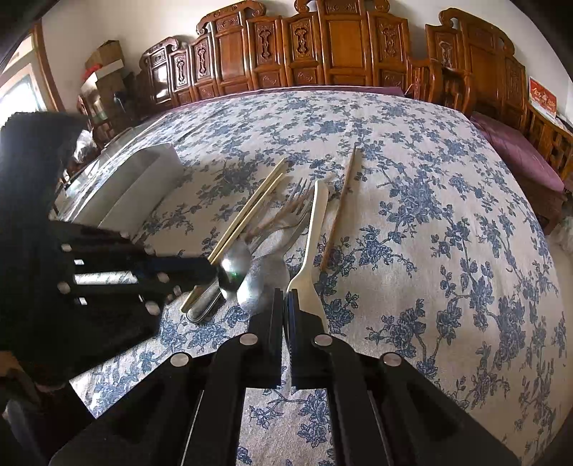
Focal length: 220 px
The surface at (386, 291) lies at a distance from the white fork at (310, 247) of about 7.0 cm.
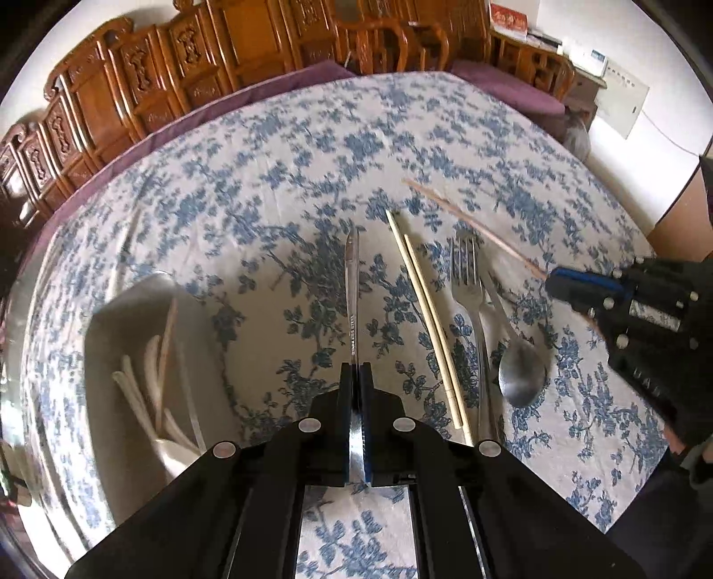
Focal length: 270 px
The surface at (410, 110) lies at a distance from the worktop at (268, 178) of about 25.3 cm.
